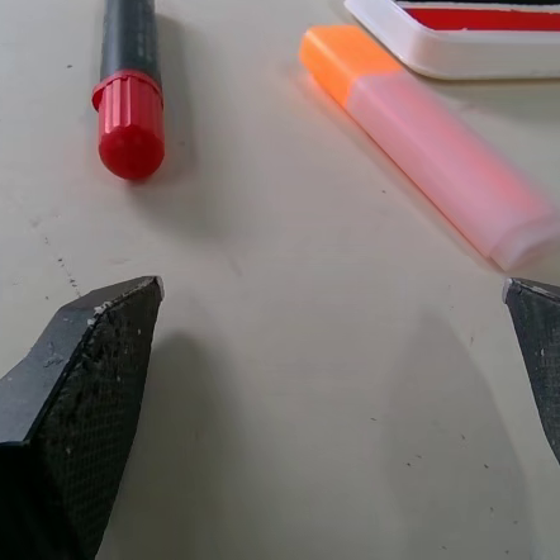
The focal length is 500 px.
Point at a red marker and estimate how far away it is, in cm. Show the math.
Position in the image: (127, 96)
Endpoints: (102, 71), (159, 70)
Apparent span = √((159 − 102)² + (71 − 70)²) = 57 px
Real span ≈ 1.6 cm
Distance from the camera = focal length × real span / apparent span = 500 × 1.6 / 57 = 14.0 cm
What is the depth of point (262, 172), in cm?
14.5
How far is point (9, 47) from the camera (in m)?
0.165
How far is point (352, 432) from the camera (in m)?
0.097
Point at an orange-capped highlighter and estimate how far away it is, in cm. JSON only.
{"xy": [509, 223], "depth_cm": 13.1}
